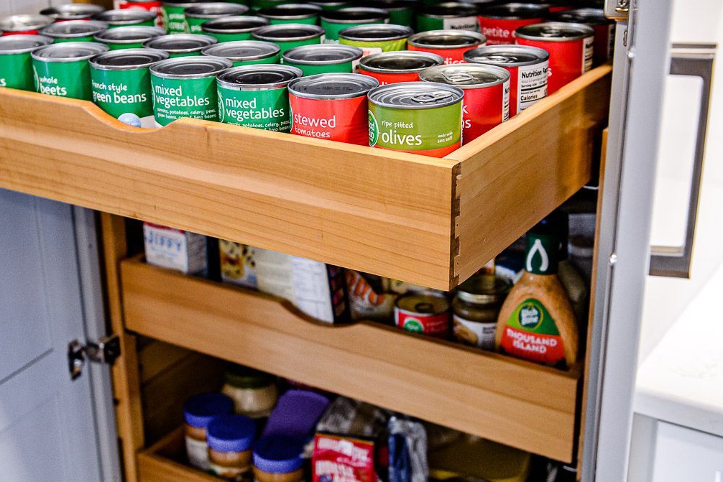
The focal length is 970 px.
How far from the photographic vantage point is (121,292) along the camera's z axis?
1434mm

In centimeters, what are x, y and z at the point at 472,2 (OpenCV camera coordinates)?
(15, -32, 131)

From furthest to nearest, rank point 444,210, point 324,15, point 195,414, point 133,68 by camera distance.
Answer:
point 195,414 > point 324,15 > point 133,68 > point 444,210

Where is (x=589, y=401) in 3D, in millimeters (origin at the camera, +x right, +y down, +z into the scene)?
(253, 179, 1095)

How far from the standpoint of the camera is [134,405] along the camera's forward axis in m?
1.52

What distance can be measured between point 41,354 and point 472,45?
762 millimetres

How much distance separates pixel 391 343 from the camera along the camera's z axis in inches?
47.8

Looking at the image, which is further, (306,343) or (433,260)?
(306,343)

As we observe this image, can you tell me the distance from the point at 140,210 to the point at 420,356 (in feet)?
1.33

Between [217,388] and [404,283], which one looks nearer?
[404,283]

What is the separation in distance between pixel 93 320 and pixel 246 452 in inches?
12.3

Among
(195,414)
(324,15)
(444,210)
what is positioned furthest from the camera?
(195,414)

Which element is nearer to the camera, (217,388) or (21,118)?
(21,118)

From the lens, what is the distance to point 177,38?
113cm

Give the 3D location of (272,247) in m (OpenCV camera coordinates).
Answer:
(-0.08, 0.01, 0.91)

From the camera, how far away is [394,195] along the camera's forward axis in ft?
2.69

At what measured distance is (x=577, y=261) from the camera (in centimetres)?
127

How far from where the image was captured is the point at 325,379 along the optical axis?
4.21 feet

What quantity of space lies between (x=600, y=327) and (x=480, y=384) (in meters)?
0.17

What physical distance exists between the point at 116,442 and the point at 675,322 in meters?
0.88

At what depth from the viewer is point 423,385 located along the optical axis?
3.95 ft

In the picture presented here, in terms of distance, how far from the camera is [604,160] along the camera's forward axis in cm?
101

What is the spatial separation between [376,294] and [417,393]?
16cm
